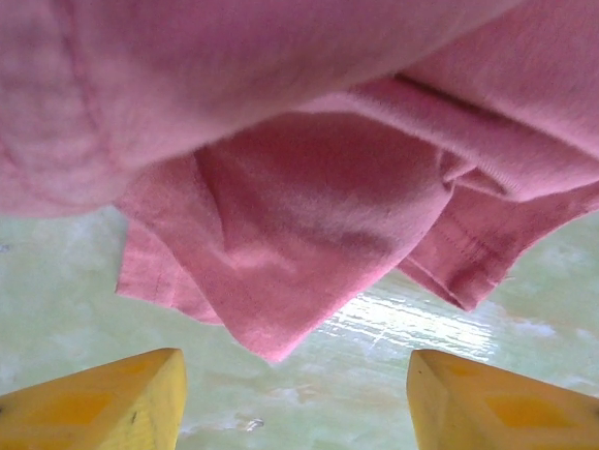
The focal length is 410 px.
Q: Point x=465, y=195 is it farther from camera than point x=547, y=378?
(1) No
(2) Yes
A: 1
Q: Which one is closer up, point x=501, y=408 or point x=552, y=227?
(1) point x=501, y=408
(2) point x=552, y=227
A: 1
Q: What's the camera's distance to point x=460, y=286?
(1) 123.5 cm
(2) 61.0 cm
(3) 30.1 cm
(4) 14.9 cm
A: 4
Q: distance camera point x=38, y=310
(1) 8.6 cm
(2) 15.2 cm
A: 2
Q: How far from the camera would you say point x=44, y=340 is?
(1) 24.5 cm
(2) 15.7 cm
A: 2
